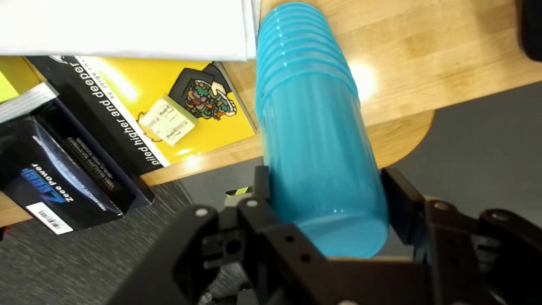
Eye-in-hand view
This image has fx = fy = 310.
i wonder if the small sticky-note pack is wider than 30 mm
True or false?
True
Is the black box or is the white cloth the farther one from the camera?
The black box
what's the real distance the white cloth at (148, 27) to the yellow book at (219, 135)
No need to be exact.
151 mm
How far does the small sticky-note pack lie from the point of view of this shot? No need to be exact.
380 mm
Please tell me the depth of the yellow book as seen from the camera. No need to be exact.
402 mm
